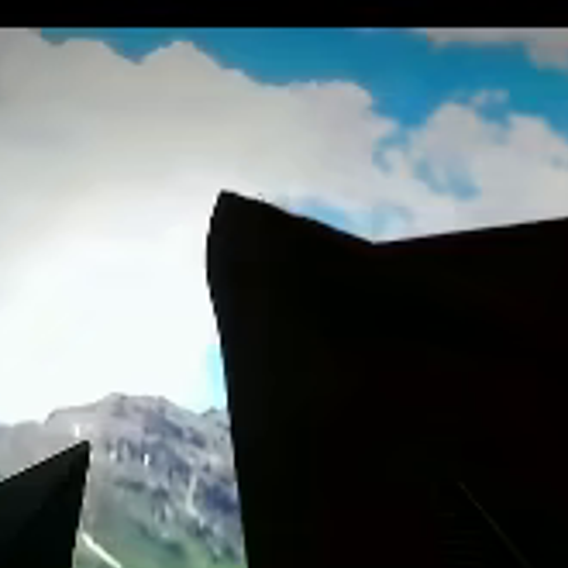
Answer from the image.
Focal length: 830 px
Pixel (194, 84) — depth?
approximately 35.9 centimetres
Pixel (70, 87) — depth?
approximately 35.4 centimetres
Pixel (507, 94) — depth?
approximately 36.6 centimetres
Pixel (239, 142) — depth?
approximately 35.1 centimetres
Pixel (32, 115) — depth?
approximately 34.9 centimetres
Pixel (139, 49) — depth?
approximately 36.2 centimetres
